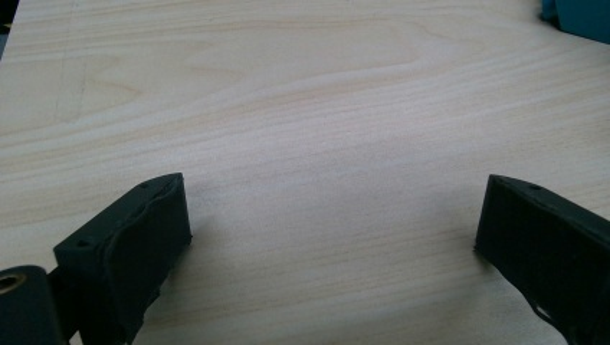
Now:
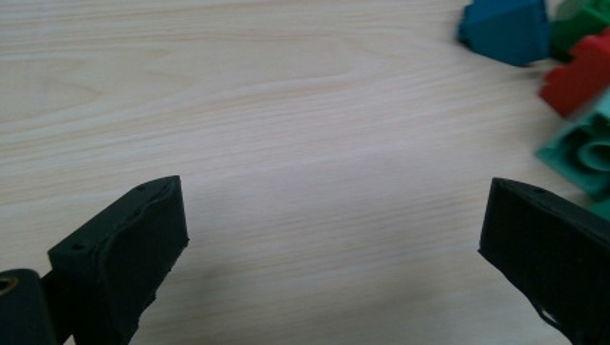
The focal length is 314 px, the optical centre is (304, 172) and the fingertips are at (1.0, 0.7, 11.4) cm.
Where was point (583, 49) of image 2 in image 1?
out of view
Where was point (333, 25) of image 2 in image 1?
[392, 7]
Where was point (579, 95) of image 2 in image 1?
out of view
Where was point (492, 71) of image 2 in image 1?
[588, 52]
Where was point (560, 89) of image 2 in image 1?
out of view
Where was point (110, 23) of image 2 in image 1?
[145, 15]
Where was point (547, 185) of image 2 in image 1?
out of view
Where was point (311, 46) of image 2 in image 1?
[370, 32]
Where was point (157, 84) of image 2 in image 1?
[201, 79]
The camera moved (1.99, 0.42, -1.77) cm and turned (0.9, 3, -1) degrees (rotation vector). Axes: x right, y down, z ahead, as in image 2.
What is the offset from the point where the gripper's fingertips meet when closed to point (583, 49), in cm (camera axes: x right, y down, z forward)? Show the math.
Same point in image 1: out of view, so can't triangulate
Estimated depth: about 12.8 cm
Right of the camera: about 11.5 cm
Down from the camera: about -5.1 cm
Offset = (right, down, depth) - fingertips = (11.5, -5.1, 12.8) - (1.0, 0.7, 11.4) = (10.5, -5.8, 1.4) cm
If I closed now, would that point be between the fingertips? no
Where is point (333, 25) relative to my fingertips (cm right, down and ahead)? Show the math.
Same point in image 1: (392, 7)
Lens distortion: small
Corrected for the turn = (392, 7) rotated by (-0.9, -3, 1) degrees = (377, 17)
Parallax in x = 377 - 333 = 44 px
Pixels from centre = 377 - 304 = 73 px
Depth = (focal length * move right - pixels from centre * move ahead) / parallax = (314 * 1.99 - 73 * (-1.77)) / 44 = (624.86 - (-129.21)) / 44 = 754.07 / 44 = 17.1 cm
Right of the camera = (x - centre x) * depth / focal length = (333 - 304) * 17.1 / 314 = 1.6 cm
Down from the camera = (y - centre y) * depth / focal length = (25 - 172) * 17.1 / 314 = -8.0 cm
Offset = (right, down, depth) - fingertips = (1.6, -8.0, 17.1) - (1.0, 0.7, 11.4) = (0.6, -8.7, 5.7) cm
If I closed now, would that point be between the fingertips? no
